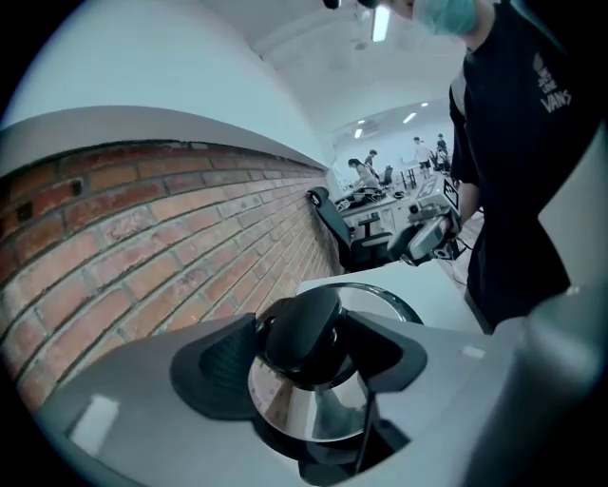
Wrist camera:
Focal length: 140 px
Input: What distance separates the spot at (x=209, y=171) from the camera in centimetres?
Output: 39 centimetres
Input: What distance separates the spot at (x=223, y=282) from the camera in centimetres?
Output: 35 centimetres
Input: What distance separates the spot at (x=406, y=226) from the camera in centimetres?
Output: 26 centimetres
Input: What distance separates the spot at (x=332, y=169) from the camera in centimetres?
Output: 269 centimetres
